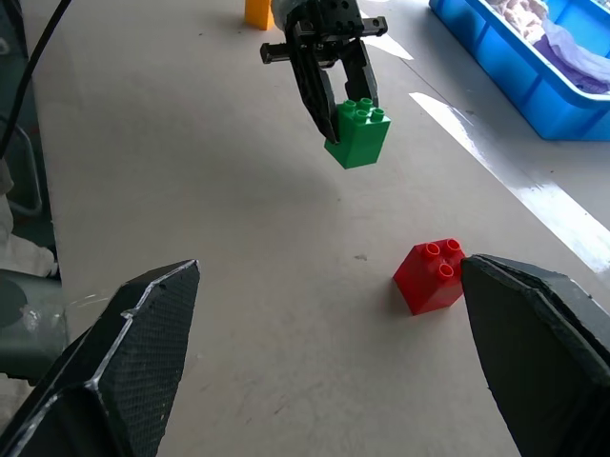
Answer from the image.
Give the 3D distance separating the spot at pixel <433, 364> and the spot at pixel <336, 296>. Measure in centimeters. approx 6.5 cm
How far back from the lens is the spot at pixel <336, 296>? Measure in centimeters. The camera is 22.9 cm from the spot at pixel <336, 296>.
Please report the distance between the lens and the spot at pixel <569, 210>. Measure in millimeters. That's 326 mm.
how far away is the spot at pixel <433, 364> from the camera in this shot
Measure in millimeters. I'd say 211 mm.
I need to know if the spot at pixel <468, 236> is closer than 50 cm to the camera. Yes
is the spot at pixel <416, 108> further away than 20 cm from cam Yes
